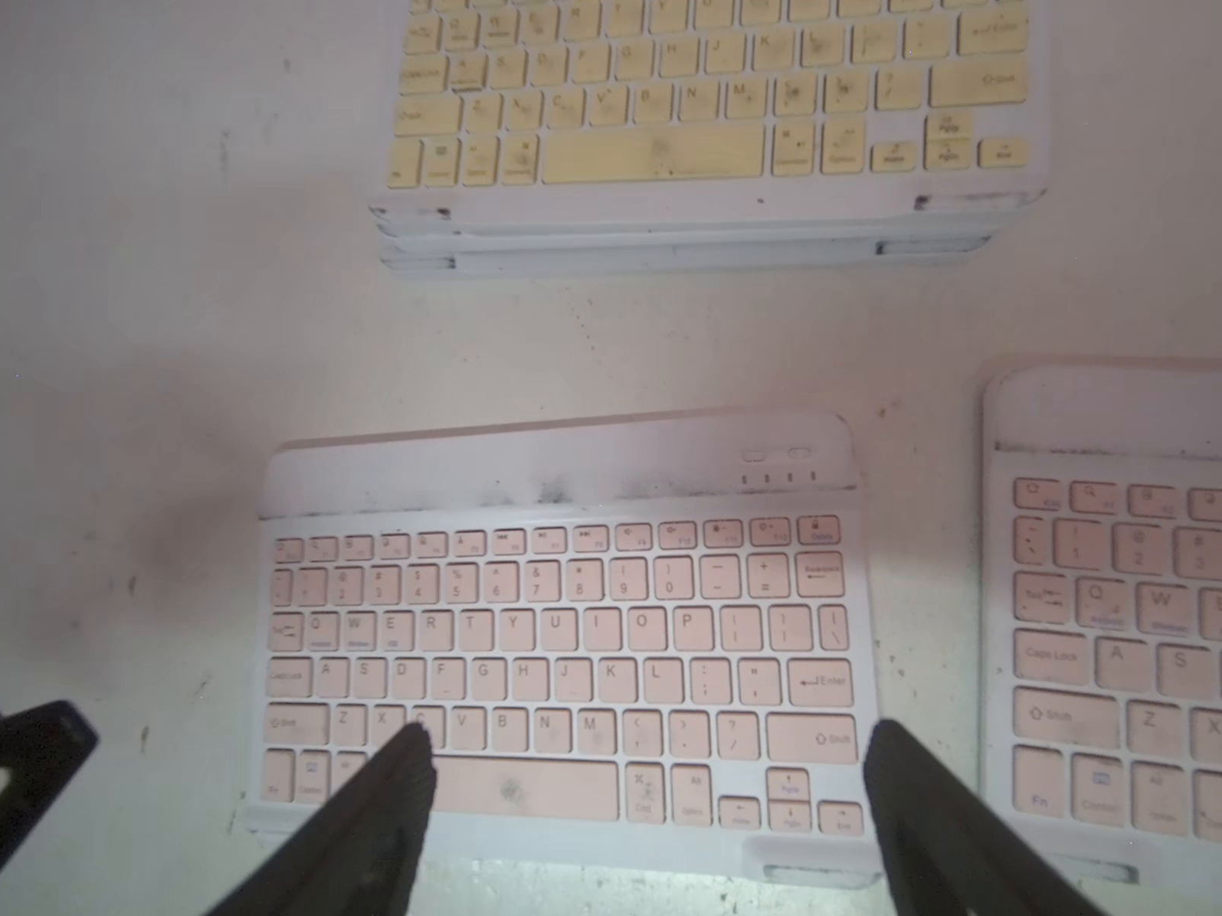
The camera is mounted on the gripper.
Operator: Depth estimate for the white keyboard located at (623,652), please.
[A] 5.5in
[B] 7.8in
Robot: B
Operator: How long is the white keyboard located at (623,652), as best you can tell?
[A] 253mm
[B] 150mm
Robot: A
